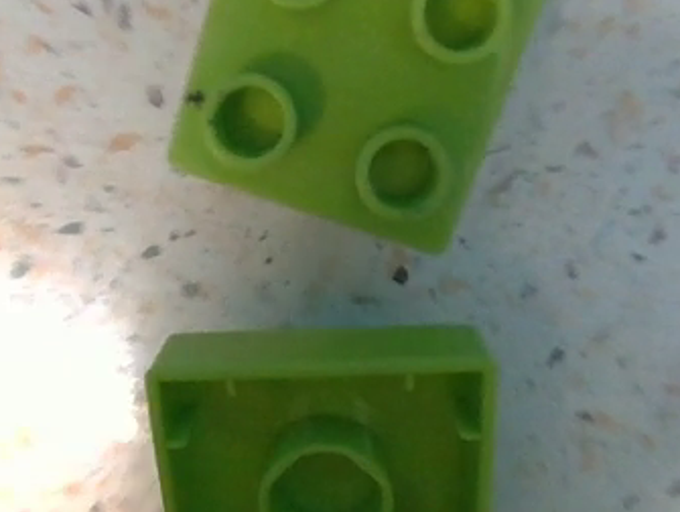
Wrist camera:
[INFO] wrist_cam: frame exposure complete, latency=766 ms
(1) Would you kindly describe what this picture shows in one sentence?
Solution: Two green plastic toy bricks, one showing its studs and the other its hollow underside, lie partly in view on a pale speckled surface.
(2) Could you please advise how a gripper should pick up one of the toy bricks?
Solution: Grip it gently by opposite sides.
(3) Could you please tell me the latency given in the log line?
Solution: 766 ms
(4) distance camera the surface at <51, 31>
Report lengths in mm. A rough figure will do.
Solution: Approximately 90 mm.
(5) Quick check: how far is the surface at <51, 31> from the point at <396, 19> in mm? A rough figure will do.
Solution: Approximately 39 mm.
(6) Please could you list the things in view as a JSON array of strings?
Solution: ["green toy brick with studs showing", "green toy brick with hollow underside showing", "pale speckled surface"]
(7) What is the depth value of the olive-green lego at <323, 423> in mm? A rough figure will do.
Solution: Approximately 77 mm.
